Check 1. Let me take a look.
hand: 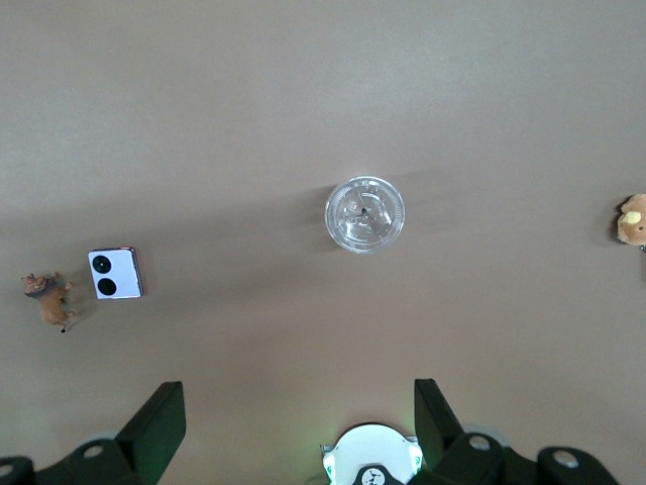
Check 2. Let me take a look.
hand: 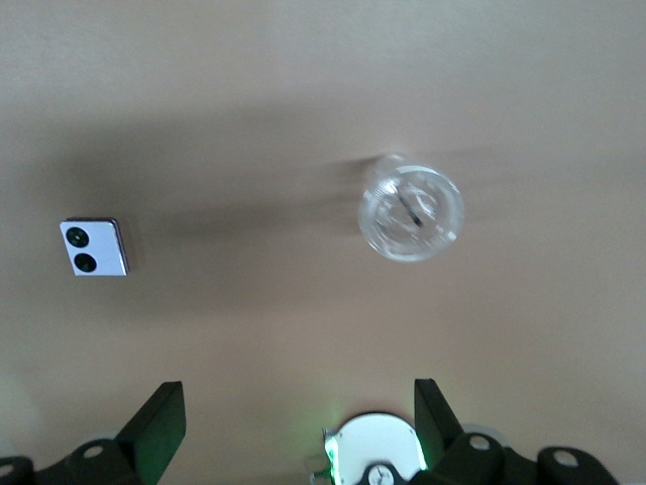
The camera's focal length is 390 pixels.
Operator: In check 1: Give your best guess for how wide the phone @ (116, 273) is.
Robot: 3.1 inches
